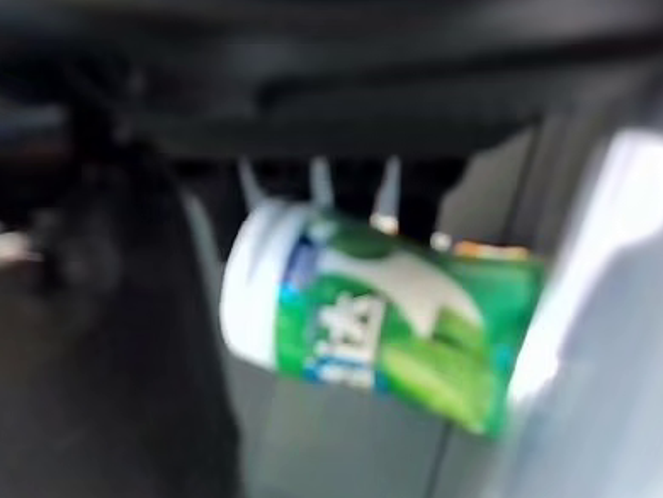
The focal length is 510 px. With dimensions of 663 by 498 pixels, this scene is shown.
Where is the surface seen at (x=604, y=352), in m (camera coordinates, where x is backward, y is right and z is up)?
(-0.077, 0.042, -0.016)

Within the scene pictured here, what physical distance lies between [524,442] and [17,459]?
8.5 cm

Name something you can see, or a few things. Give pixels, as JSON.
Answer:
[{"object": "green jar", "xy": [379, 320]}]

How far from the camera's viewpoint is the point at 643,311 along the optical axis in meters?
0.070

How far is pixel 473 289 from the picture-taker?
11.7 cm

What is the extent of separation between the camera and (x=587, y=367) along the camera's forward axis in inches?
3.23

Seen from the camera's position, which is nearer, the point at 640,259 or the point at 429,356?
the point at 640,259

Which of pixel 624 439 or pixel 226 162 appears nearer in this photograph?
pixel 624 439

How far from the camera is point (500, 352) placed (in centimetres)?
11.1

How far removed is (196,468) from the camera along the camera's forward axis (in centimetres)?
7.4

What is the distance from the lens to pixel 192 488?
0.244 feet

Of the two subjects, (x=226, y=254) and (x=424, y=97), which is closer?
(x=424, y=97)

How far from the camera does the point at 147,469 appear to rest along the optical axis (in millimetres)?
69

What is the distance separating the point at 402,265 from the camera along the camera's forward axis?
0.124 metres

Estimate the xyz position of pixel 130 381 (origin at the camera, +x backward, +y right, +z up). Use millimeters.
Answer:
(-65, -25, -16)

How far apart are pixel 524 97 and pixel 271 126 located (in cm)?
3.3

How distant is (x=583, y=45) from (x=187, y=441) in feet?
0.230

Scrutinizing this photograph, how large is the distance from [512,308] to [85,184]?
3.45 inches
